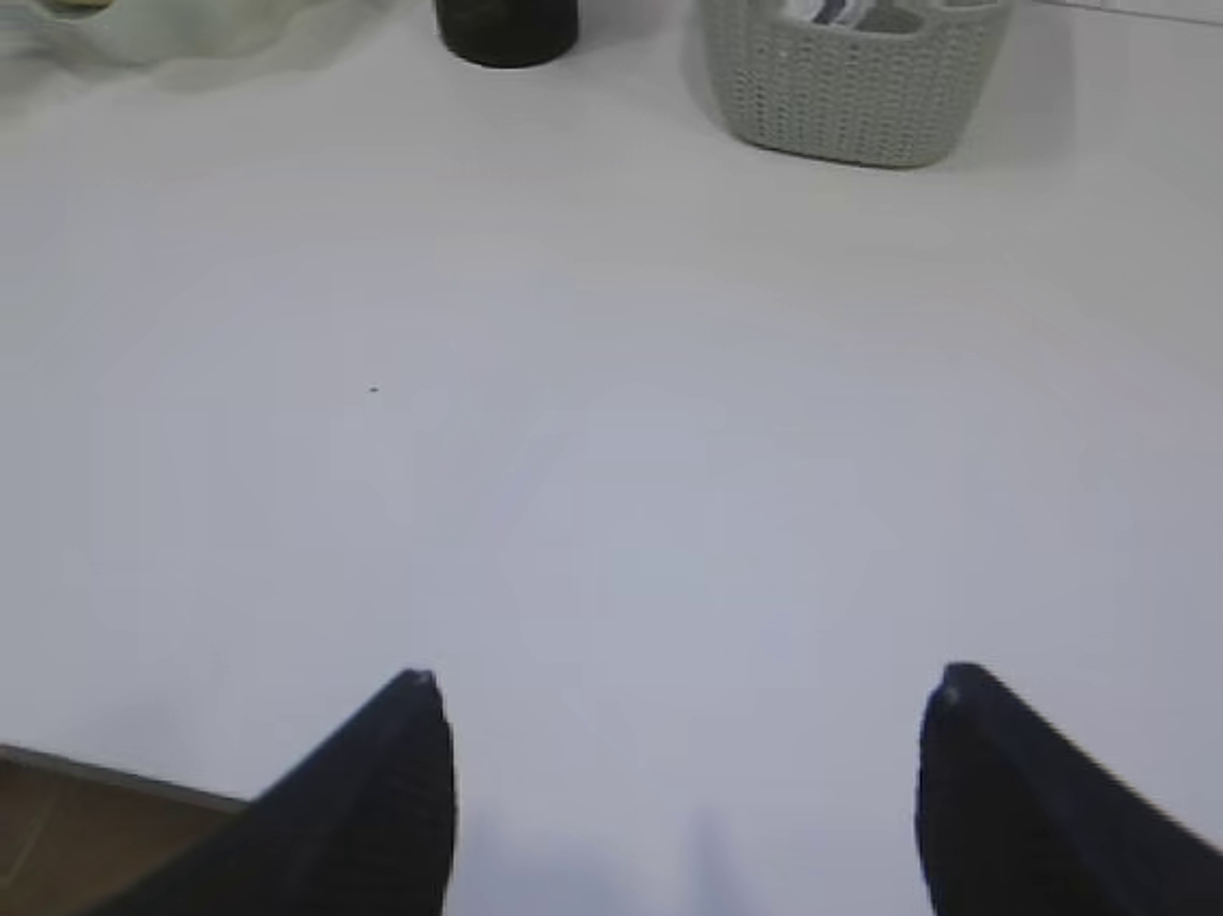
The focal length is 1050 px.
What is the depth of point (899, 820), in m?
0.33
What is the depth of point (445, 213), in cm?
50.5
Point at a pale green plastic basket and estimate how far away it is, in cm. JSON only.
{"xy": [819, 91], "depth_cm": 50.3}
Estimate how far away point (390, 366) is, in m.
0.44
